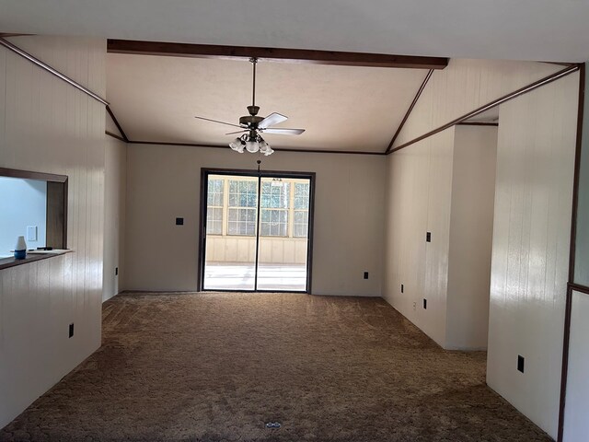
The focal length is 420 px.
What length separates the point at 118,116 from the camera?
6035 millimetres

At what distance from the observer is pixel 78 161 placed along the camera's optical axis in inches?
140

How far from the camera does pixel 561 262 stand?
2.68m

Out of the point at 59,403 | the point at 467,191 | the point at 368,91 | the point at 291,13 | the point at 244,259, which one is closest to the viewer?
the point at 291,13

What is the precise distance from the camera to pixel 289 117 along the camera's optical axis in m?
5.91

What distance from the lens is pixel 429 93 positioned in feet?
16.3

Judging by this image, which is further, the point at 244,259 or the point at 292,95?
the point at 244,259

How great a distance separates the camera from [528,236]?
304 cm

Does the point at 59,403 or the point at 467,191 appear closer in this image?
the point at 59,403

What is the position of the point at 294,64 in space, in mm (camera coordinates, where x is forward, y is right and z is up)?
(4770, 5, 1777)

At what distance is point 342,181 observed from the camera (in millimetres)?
7035

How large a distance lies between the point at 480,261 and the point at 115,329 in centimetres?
410

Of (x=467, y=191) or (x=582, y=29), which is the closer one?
(x=582, y=29)

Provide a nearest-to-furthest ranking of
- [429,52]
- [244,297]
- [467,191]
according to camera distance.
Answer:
[429,52], [467,191], [244,297]

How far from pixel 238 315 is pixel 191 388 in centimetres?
226

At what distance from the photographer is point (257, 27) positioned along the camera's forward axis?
7.16 ft

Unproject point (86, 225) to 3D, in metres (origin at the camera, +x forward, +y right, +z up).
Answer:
(3.80, -1.89, -0.04)

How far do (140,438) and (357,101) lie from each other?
4511 mm

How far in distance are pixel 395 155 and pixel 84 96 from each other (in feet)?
14.5

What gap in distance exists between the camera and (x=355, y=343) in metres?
4.55

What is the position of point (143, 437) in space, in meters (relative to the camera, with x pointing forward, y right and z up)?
(2.58, -0.93, -1.33)

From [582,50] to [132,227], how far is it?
629cm

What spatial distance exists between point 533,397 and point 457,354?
1.37 metres
